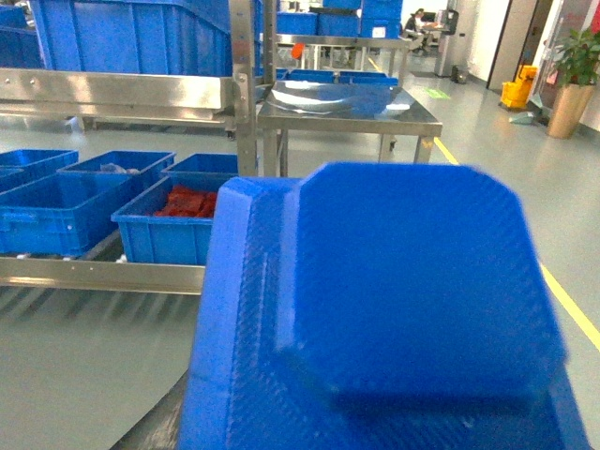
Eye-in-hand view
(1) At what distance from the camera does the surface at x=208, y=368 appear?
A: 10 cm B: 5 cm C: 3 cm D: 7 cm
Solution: D
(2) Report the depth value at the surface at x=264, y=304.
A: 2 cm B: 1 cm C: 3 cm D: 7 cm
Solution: D
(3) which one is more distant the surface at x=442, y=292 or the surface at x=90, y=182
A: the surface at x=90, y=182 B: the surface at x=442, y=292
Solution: A
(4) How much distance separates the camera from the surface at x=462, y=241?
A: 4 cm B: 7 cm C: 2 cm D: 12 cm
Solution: B
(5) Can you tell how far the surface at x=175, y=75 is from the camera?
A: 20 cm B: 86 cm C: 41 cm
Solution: B
